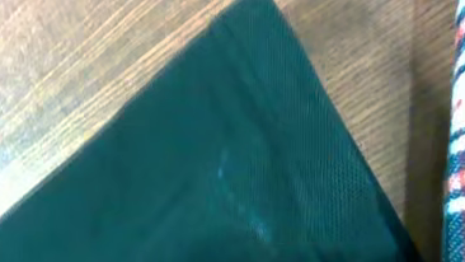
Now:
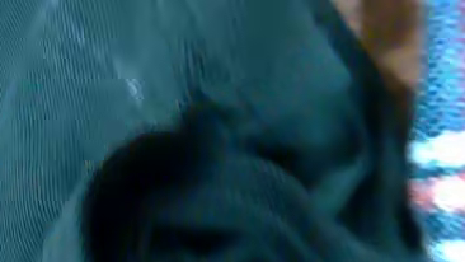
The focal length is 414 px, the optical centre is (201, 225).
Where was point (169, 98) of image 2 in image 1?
[275, 240]
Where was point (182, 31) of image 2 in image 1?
[291, 202]
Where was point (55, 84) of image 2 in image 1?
[195, 217]
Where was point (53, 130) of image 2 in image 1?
[187, 246]
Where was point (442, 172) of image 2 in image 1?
out of view
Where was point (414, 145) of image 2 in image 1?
out of view
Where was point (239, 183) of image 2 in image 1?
out of view
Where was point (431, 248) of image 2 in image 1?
out of view
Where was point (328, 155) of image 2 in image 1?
out of view
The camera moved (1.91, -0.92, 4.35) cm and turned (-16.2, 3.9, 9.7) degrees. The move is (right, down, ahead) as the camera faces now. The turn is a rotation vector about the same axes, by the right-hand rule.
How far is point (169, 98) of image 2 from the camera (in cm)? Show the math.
In image 1: (275, 240)
Lens distortion: small
Corrected for the turn = (275, 240) rotated by (16.2, -3.9, -9.7) degrees = (240, 111)
Disparity in x = 240 - 169 = 71 px
Pixels from centre = 240 - 201 = 39 px
Depth = (focal length · move right - pixels from centre · move ahead) / disparity = (414 · 1.91 - 39 · 4.35) / 71 = (790.74 - 169.65) / 71 = 621.09 / 71 = 8.7 cm
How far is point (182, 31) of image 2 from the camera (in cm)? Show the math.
In image 1: (291, 202)
Lens distortion: small
Corrected for the turn = (291, 202) rotated by (16.2, -3.9, -9.7) degrees = (251, 67)
Disparity in x = 251 - 182 = 69 px
Pixels from centre = 251 - 201 = 50 px
Depth = (focal length · move right - pixels from centre · move ahead) / disparity = (414 · 1.91 - 50 · 4.35) / 69 = (790.74 - 217.5) / 69 = 573.24 / 69 = 8.3 cm
